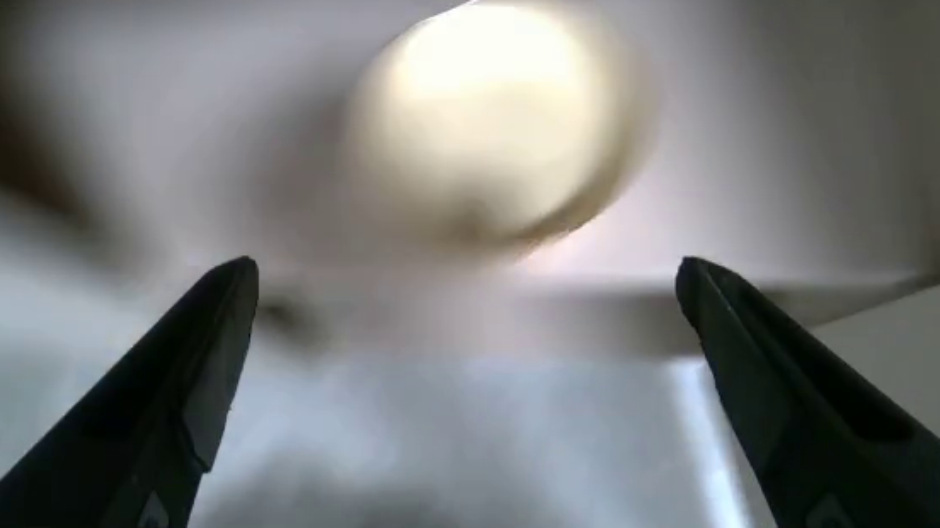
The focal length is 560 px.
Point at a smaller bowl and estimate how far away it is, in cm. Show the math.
Pixel: (494, 118)
Edge pixels: (375, 186), (629, 59)
Size in pixels = √((629 - 375)² + (186 - 59)²) = 284 px
True size ≈ 15.6 cm
Distance = focal length · true size / size in pixels = 560 · 15.6 / 284 = 30.8 cm
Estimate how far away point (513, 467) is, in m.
0.661
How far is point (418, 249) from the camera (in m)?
0.301
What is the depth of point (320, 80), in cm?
34.0
